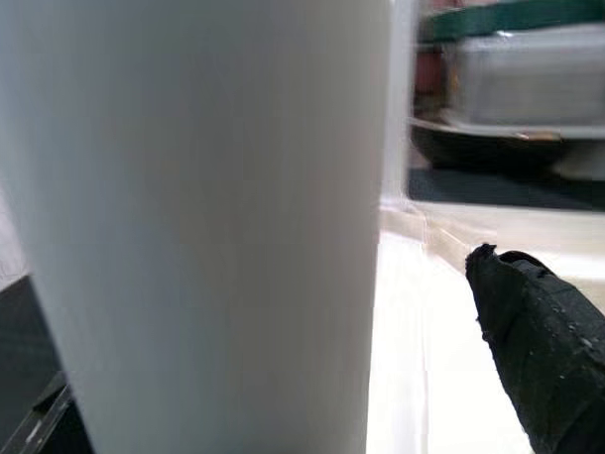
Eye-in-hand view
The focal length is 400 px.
Please report the distance between the lens and pixel x=148, y=47.
[A] 0.036 meters [B] 0.074 meters
[A]
For pixel x=31, y=122 and pixel x=527, y=330, whose distance to the camera is larger?
[A] pixel x=527, y=330 [B] pixel x=31, y=122
[A]
Tell me the distance from the viewpoint to pixel x=581, y=342.
[A] 0.016 meters [B] 0.008 meters [C] 0.031 meters [D] 0.062 meters
[D]
From this vantage point, how far off is pixel x=547, y=442?
[A] 0.044 meters [B] 0.062 meters
[B]
